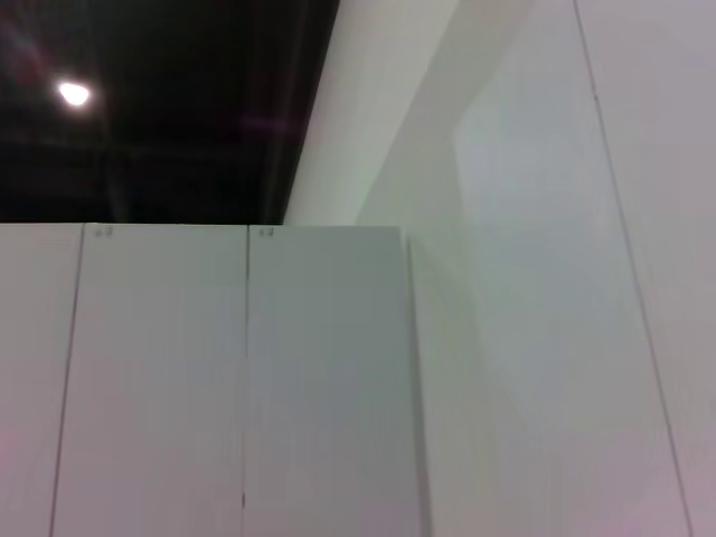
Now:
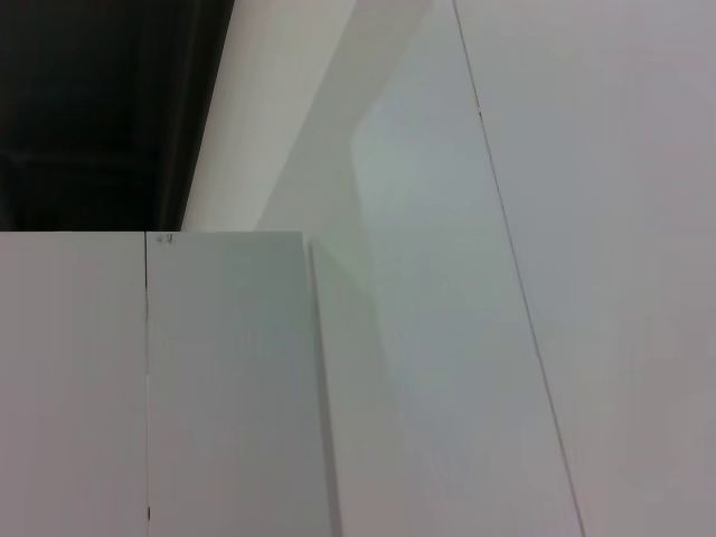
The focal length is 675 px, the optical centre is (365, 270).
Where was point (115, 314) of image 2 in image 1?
[217, 306]
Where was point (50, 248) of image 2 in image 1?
[159, 240]
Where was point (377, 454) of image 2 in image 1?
[472, 462]
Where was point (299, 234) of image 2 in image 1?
[397, 229]
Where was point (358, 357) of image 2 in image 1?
[454, 359]
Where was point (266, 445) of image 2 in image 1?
[359, 443]
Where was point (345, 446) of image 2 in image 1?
[438, 450]
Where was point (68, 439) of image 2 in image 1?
[170, 425]
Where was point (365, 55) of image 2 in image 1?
[471, 45]
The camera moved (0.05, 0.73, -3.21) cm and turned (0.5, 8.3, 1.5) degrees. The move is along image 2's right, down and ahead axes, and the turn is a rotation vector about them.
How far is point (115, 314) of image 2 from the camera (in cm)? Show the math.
Same point in image 1: (217, 306)
Lens distortion: small
Without the rotation = (217, 306) rotated by (-0.5, -8.3, -1.5) degrees = (111, 319)
Parallax in y = 319 − 314 = 5 px, too small to triangulate
Depth by eye ≈ 133.3 cm
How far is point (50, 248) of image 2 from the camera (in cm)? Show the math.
Same point in image 1: (159, 240)
Lens distortion: small
Without the rotation = (159, 240) rotated by (-0.5, -8.3, -1.5) degrees = (46, 251)
Parallax in x = 46 − 50 = -4 px, too small to triangulate
Depth by eye ≈ 134.7 cm
